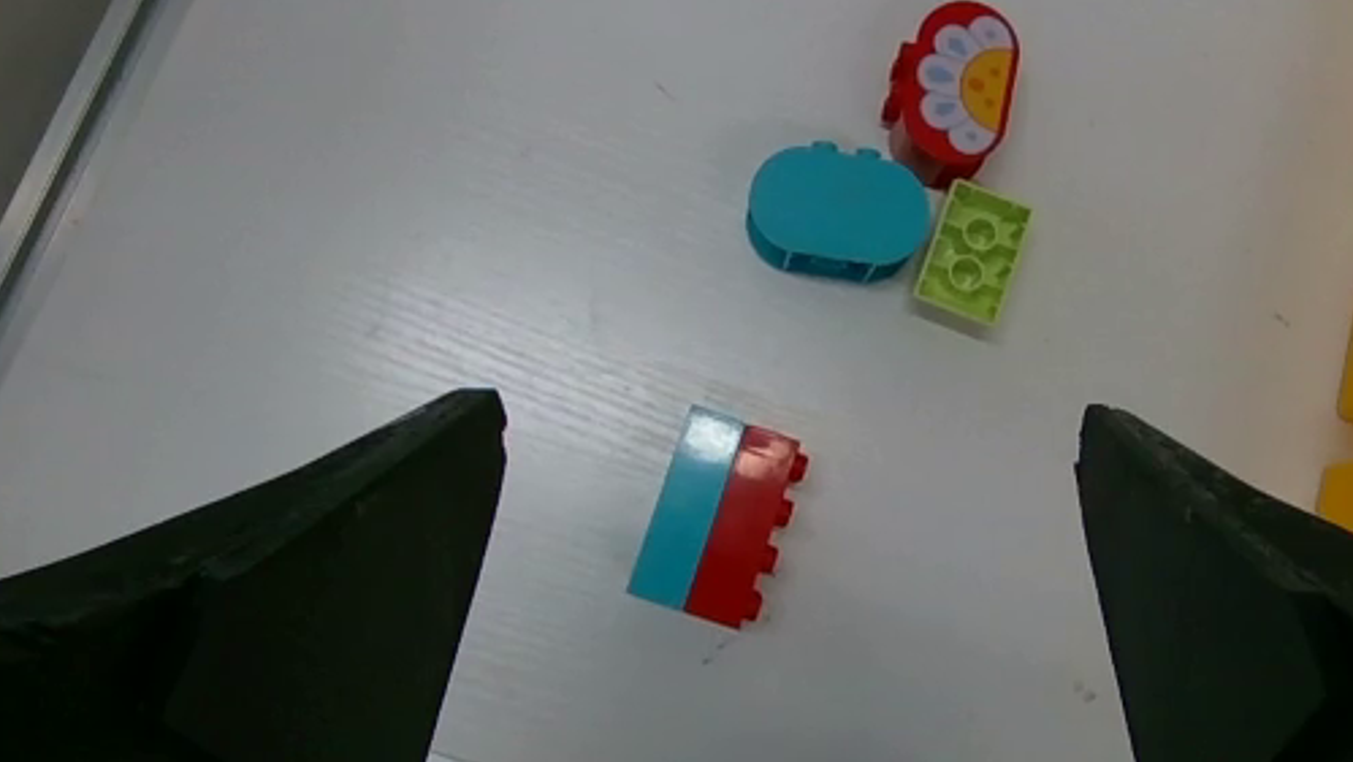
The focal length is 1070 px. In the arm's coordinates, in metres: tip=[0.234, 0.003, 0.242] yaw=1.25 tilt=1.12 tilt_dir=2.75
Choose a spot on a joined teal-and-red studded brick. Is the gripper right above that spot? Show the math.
Joined teal-and-red studded brick: pixel (717, 516)
Going straight down, the gripper lands at: (726, 500)
Offset right in the picture ≈ -0.003 m
Offset up in the picture ≈ -0.005 m
Picture right, in the arm's axes = (cos(yaw), sin(yaw)) = (cos(1.25), sin(1.25)) = (0.315, 0.949)
Picture up, in the arm's axes = (-sin(yaw), cos(yaw)) = (-0.949, 0.315)
Move = offset right × picture right + offset up × picture up = -0.003 × (0.315, 0.949) + (-0.005) × (-0.949, 0.315) = (0.004, -0.004) m
Goal = tip + move = (0.234, 0.003) + (0.004, -0.004) = (0.238, -0.001) m
Length of the move = √(0.004² + (-0.004)²) = 0.006 m
Lined up (within 0.02 m)? 0.006 < 0.02, so yes
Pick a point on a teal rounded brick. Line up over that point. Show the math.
Teal rounded brick: pixel (833, 210)
Going straight down, the gripper lands at: (726, 500)
Offset right in the picture ≈ 0.035 m
Offset up in the picture ≈ 0.099 m
Picture right, in the arm's axes = (cos(yaw), sin(yaw)) = (cos(1.25), sin(1.25)) = (0.315, 0.949)
Picture up, in the arm's axes = (-sin(yaw), cos(yaw)) = (-0.949, 0.315)
Move = offset right × picture right + offset up × picture up = 0.035 × (0.315, 0.949) + 0.099 × (-0.949, 0.315) = (-0.083, 0.064) m
Goal = tip + move = (0.234, 0.003) + (-0.083, 0.064) = (0.151, 0.067) m
Length of the move = √((-0.083)² + 0.064²) = 0.105 m
Lined up to begin with (within 0.02 m)? 0.105 ≥ 0.02, so no
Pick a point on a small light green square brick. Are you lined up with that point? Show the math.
Small light green square brick: pixel (974, 248)
Going straight down, the gripper lands at: (726, 500)
Offset right in the picture ≈ 0.086 m
Offset up in the picture ≈ 0.090 m
Picture right, in the arm's axes = (cos(yaw), sin(yaw)) = (cos(1.25), sin(1.25)) = (0.315, 0.949)
Picture up, in the arm's axes = (-sin(yaw), cos(yaw)) = (-0.949, 0.315)
Move = offset right × picture right + offset up × picture up = 0.086 × (0.315, 0.949) + 0.090 × (-0.949, 0.315) = (-0.058, 0.110) m
Goal = tip + move = (0.234, 0.003) + (-0.058, 0.110) = (0.176, 0.113) m
Length of the move = √((-0.058)² + 0.110²) = 0.124 m
Lined up (within 0.02 m)? 0.124 ≥ 0.02, so no
